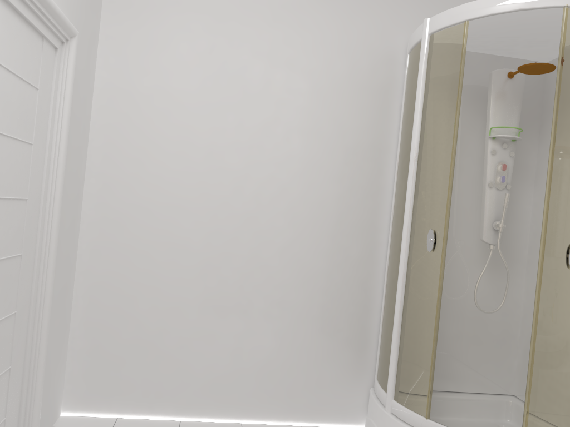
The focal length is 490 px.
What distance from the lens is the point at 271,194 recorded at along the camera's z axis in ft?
9.02

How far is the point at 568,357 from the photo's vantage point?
201 cm

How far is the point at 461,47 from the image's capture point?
2275 mm

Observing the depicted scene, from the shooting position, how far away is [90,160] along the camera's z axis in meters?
2.62

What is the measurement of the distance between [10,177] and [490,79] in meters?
2.39

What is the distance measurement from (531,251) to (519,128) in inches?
29.6

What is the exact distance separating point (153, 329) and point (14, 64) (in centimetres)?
154

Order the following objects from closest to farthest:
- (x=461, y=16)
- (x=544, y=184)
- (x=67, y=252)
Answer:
(x=461, y=16) < (x=67, y=252) < (x=544, y=184)

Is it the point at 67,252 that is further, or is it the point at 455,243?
the point at 455,243

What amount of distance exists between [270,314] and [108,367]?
91 cm

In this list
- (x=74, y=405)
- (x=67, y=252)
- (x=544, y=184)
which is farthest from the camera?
(x=544, y=184)

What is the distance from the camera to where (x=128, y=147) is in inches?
104

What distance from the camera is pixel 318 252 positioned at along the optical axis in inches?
110

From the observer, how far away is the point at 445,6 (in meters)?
2.87

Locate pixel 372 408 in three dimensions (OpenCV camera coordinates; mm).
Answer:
(471, 1048, 2653)

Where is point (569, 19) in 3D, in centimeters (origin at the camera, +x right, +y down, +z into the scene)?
(117, -80, 203)

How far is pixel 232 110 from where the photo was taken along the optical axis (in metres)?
2.72

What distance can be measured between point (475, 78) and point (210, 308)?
6.61 feet

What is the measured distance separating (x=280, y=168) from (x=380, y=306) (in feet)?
3.21

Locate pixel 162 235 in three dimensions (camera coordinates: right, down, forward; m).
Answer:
(-0.66, 0.12, 2.68)

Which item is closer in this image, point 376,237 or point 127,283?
point 127,283

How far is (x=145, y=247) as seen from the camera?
8.74ft

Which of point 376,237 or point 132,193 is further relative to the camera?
point 376,237
